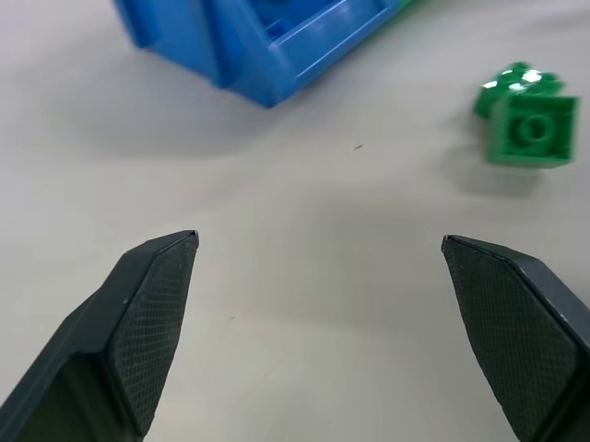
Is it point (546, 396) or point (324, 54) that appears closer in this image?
point (546, 396)

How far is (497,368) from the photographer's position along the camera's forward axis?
7.5 centimetres

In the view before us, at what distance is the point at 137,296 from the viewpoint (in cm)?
6.5

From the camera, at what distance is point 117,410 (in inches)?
2.45

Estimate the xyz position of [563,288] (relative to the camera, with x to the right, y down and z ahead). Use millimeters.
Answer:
(50, 12, 66)

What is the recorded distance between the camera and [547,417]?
0.06 meters

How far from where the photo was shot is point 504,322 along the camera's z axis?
0.07 meters

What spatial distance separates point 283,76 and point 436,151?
9.1cm

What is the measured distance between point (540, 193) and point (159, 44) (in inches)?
10.33

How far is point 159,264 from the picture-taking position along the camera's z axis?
74mm

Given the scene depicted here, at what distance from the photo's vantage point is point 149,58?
271 mm

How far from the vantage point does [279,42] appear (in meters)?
0.19

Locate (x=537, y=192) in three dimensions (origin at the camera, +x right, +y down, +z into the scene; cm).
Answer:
(11.7, -1.4, 17.4)

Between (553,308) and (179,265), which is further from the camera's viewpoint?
(179,265)

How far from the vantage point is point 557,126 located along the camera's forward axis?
175 millimetres

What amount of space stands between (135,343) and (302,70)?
0.17 meters

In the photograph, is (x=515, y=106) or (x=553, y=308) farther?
(x=515, y=106)

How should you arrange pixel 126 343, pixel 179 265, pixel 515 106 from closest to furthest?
pixel 126 343 → pixel 179 265 → pixel 515 106

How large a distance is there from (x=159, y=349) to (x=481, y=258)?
0.07 meters

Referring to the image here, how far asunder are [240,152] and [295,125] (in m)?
0.04

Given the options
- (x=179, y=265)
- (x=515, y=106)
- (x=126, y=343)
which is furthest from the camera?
(x=515, y=106)

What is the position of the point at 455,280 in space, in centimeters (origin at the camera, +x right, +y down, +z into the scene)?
(4.2, 1.5, 9.6)

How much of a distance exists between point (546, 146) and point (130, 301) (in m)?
0.19
